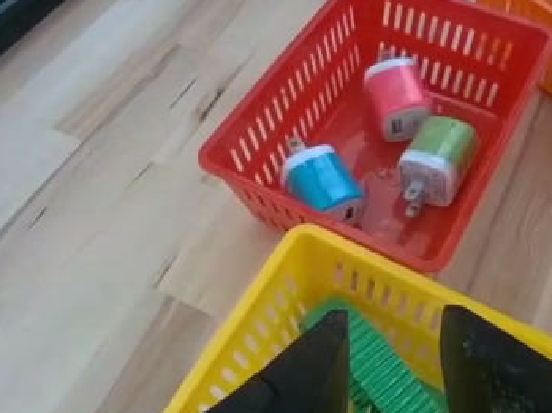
How far must the jaws travel forward to reach the level of the yellow basket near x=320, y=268? Tell me briefly. 0.093 m.
Find the left/right offset of the yellow basket relative to the tips of the gripper. Tell me briefly. 0.024 m to the left, roughly.
